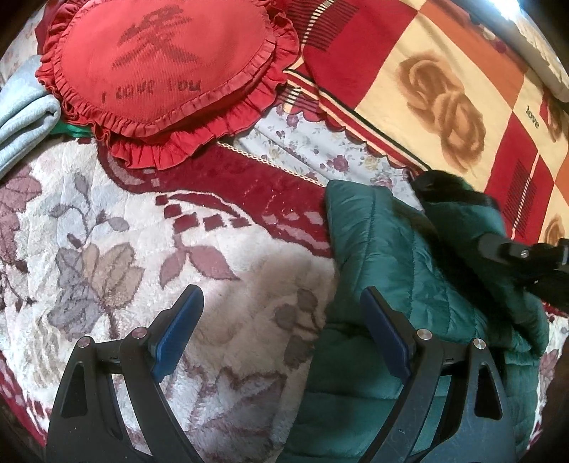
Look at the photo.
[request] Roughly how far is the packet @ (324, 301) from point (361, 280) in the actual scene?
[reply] No packet in view, so I can't say.
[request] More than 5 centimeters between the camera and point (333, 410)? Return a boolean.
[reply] True
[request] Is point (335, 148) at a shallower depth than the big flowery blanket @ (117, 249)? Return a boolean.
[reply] False
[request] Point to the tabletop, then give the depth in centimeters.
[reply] I can't spot any tabletop.
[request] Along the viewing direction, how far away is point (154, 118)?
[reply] Roughly 21.7 centimeters from the viewpoint.
